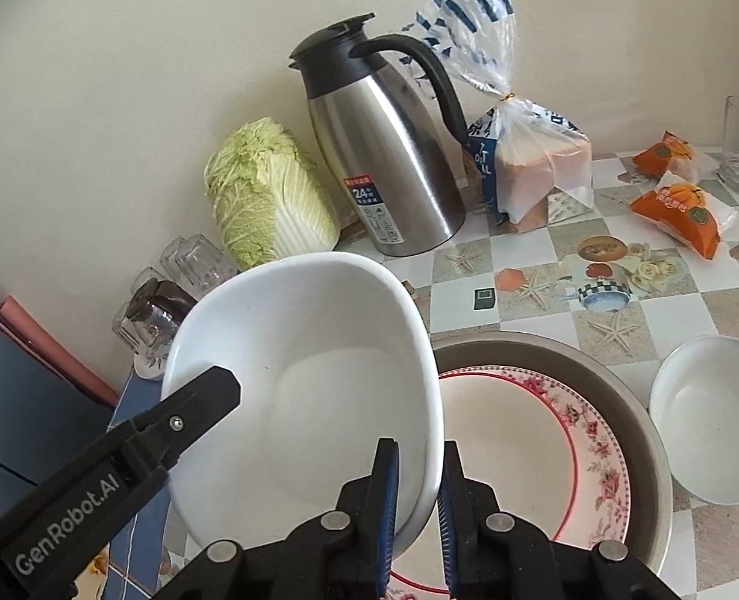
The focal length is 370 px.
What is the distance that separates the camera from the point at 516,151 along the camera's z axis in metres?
0.31

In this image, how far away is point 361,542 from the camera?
0.220 ft

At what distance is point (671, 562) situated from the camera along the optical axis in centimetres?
12.7

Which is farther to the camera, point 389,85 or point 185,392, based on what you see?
point 389,85

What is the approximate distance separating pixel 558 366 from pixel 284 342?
0.16 meters

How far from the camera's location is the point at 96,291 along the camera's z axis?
0.81m

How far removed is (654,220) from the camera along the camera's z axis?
290mm

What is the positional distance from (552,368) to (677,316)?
15.0cm

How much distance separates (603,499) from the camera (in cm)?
15.1

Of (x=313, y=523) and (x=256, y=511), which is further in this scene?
(x=256, y=511)

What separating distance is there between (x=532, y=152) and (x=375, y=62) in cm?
17.3

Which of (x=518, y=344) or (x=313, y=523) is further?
(x=518, y=344)

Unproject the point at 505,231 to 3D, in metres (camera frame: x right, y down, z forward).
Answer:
(0.149, -0.080, 0.390)

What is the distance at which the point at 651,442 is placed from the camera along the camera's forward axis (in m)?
0.14

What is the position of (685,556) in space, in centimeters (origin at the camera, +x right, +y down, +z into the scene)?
(19.7, 15.5, 12.4)

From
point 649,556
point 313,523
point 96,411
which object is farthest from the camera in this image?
point 96,411

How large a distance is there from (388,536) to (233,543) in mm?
36

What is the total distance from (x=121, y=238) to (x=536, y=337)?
804 mm

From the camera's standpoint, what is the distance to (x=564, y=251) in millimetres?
332

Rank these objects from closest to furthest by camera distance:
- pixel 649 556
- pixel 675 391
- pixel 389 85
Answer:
1. pixel 649 556
2. pixel 675 391
3. pixel 389 85

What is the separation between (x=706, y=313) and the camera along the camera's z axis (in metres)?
0.22

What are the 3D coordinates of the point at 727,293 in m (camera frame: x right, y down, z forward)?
(0.319, -0.022, 0.217)

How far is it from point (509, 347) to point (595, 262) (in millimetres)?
160
